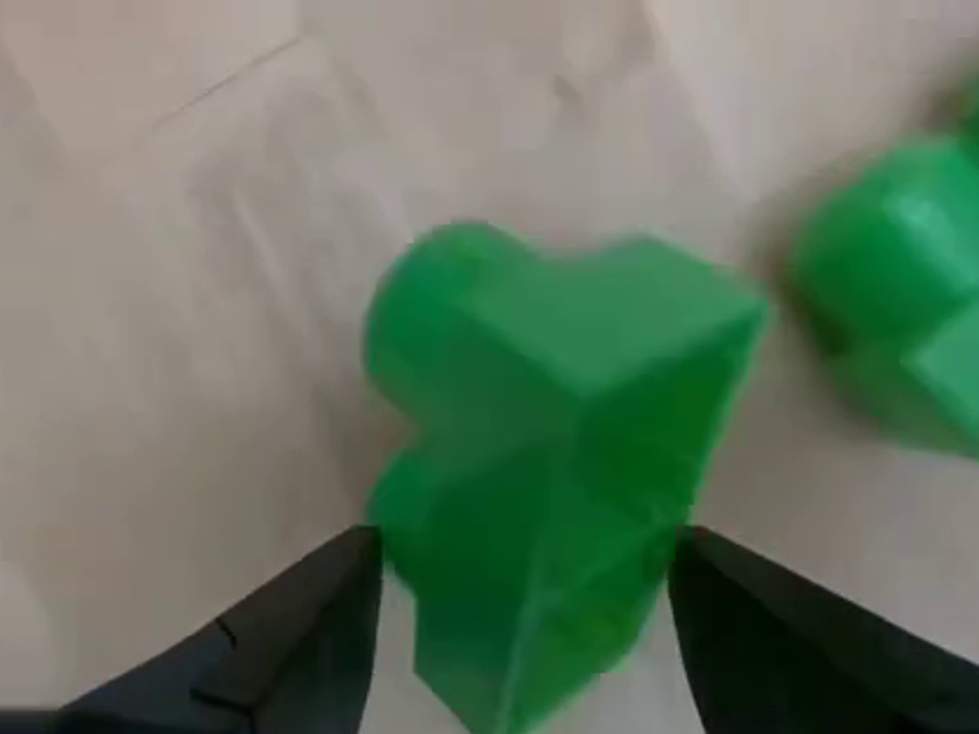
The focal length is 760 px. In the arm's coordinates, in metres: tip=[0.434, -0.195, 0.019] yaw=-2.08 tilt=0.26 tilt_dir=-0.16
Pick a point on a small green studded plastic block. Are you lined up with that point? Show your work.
Small green studded plastic block: at (538, 478)
Spot straight below the gripper: (531, 552)
Offset right in the picture: about 0.000 m
Offset up in the picture: about 0.016 m
Picture right, in the arm's axes = (cos(yaw), sin(yaw)) = (cos(-2.08), sin(-2.08)) = (-0.487, -0.873)
Picture up, in the arm's axes = (-sin(yaw), cos(yaw)) = (0.873, -0.487)
Move = offset right * picture right + offset up * picture up = 0.000 * (-0.487, -0.873) + 0.016 * (0.873, -0.487) = (0.014, -0.008) m
Goal = tip + move = (0.434, -0.195) + (0.014, -0.008) = (0.448, -0.203) m
Distance to move = sqrt(0.014^2 + (-0.008)^2) = 0.016 m
Lined up (within 0.02 m)? 0.016 < 0.02, so yes
